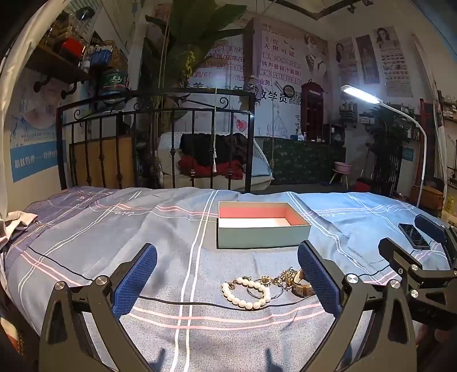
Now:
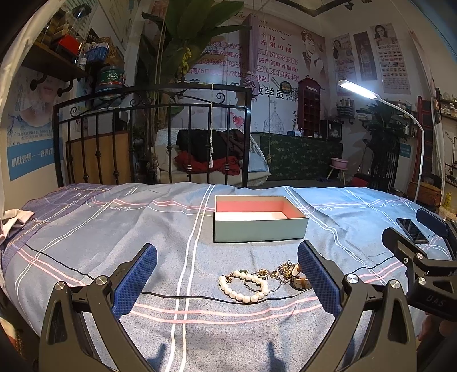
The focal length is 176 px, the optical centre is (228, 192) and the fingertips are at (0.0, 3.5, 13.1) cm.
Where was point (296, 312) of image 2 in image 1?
[297, 319]
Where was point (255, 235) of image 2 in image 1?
[258, 241]
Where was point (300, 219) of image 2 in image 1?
[303, 226]
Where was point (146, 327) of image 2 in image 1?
[150, 332]
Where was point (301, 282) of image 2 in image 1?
[302, 289]
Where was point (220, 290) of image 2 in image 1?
[223, 297]
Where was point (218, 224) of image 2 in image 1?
[221, 230]
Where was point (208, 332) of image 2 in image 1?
[211, 337]
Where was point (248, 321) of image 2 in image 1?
[251, 327]
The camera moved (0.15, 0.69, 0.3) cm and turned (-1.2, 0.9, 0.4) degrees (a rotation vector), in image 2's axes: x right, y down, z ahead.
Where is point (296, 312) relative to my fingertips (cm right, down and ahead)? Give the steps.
Same point in image 1: (297, 319)
Lens distortion: too large to triangulate
Depth by eye ~ 15.7 cm
Right of the camera ~ 7.8 cm
Down from the camera ~ 13.8 cm
From the fingertips = (right, down, depth) - fingertips = (7.8, 13.8, 15.7) - (0.0, 3.5, 13.1) = (7.8, 10.3, 2.6) cm
If I closed now, would that point be between the fingertips? no
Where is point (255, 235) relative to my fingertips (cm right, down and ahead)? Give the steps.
Same point in image 1: (258, 241)
Lens distortion: small
With the camera's turn undone = (258, 241) rotated by (1.2, -0.9, -0.4) degrees = (255, 237)
Disparity in y = 237 - 235 = 2 px, too small to triangulate
Depth by eye ~ 34.1 cm
Right of the camera ~ 5.4 cm
Down from the camera ~ 8.4 cm
From the fingertips = (right, down, depth) - fingertips = (5.4, 8.4, 34.1) - (0.0, 3.5, 13.1) = (5.4, 4.9, 21.0) cm
If I closed now, would that point be between the fingertips? no
